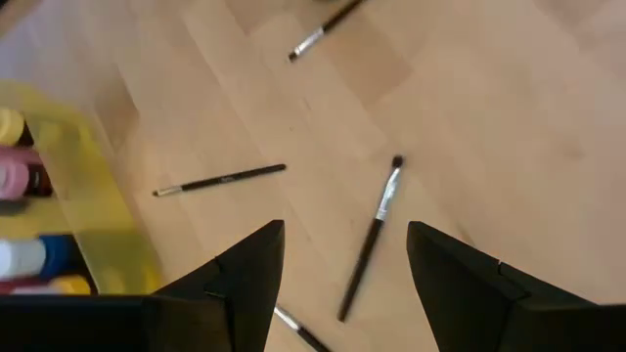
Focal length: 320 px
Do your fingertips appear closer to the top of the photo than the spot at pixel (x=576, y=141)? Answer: No.
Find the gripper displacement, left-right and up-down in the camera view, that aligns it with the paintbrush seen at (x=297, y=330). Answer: Left by 1.0 in; down by 5.6 in.
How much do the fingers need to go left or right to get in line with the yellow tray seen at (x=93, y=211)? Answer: Left by 8.2 in.
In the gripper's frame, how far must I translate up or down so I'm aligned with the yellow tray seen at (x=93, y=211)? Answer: Down by 2.6 in.
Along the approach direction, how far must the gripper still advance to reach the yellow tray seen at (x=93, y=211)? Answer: Approximately 6.1 in.
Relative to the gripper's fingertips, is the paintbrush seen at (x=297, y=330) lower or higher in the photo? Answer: Lower.
